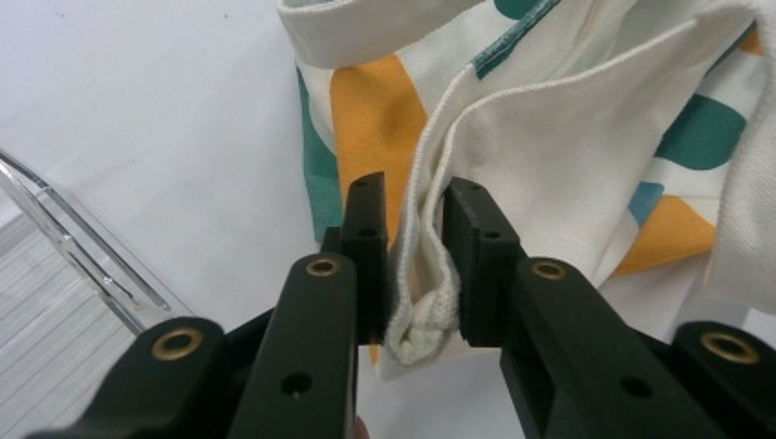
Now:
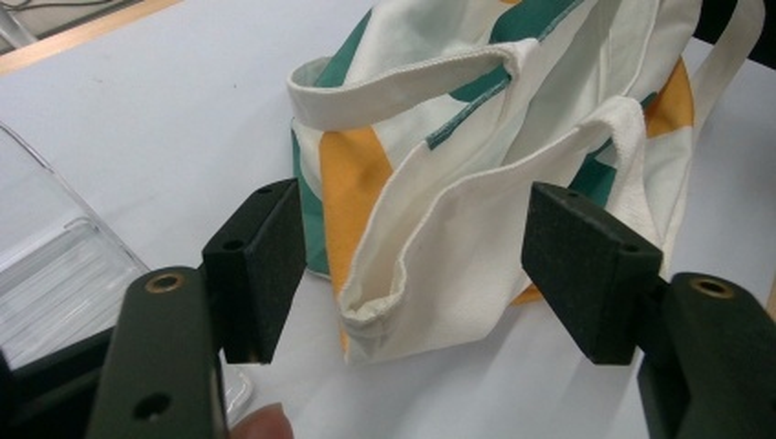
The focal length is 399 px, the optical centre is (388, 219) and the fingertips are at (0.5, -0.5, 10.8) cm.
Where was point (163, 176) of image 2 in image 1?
[145, 133]
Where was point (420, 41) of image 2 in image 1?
out of view
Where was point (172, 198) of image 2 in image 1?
[158, 160]
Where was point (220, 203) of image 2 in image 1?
[215, 165]
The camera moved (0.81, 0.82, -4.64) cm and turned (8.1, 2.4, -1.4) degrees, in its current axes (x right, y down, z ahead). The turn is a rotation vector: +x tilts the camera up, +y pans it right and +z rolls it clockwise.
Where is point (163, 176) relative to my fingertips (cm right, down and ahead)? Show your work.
In image 1: (145, 133)
Lens distortion: small
With the camera's turn undone = (145, 133) rotated by (-8.1, -2.4, 1.4) degrees = (129, 183)
Disparity in x = 129 − 163 = -34 px
Pixels from centre = 129 − 388 = -259 px
Depth = (focal length × move right − pixels from centre × move ahead) ÷ disparity = (399 × 0.81 − (-259) × (-4.64)) ÷ (-34) = (323.19 − 1201.76) ÷ (-34) = -878.57 ÷ (-34) = 25.8 cm
Right of the camera = (x − centre x) × depth ÷ focal length = (163 − 388) × 25.8 ÷ 399 = -14.5 cm
Down from the camera = (y − centre y) × depth ÷ focal length = (176 − 219) × 25.8 ÷ 399 = -2.8 cm
Offset = (right, down, depth) − fingertips = (-14.5, -2.8, 25.8) − (0.5, -0.5, 10.8) = (-15.0, -2.3, 15.0) cm
Between the fingers? no
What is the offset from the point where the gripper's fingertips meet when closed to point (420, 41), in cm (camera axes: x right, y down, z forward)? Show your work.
In image 1: out of view, so can't triangulate
Estimated depth ≈ 27.7 cm
Right of the camera = (x − centre x) × depth ÷ focal length = (420 − 388) × 27.7 ÷ 399 = 2.2 cm
Down from the camera = (y − centre y) × depth ÷ focal length = (41 − 219) × 27.7 ÷ 399 = -12.4 cm
Offset = (right, down, depth) − fingertips = (2.2, -12.4, 27.7) − (0.5, -0.5, 10.8) = (1.7, -11.9, 16.9) cm
Between the fingers? no
